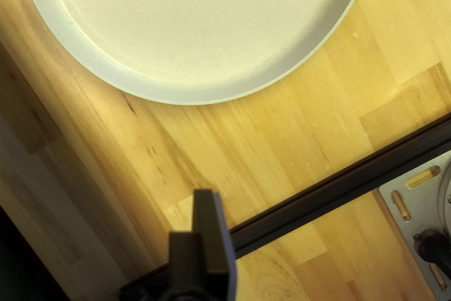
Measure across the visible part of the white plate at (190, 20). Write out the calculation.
Real size: about 21.3 cm
Edge pixels: (46, 23), (338, 23)
Size in the image = 338 - 46 = 292 px
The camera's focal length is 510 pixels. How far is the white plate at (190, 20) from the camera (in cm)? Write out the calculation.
Depth = focal length * real size / size in the image = 510 * 21.3 / 292 = 37.2 cm
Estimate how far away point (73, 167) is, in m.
0.43
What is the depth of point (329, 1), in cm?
36.9
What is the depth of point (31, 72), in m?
0.41
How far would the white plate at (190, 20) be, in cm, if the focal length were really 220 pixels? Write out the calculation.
Depth = focal length * real size / size in the image = 220 * 21.3 / 292 = 16.0 cm
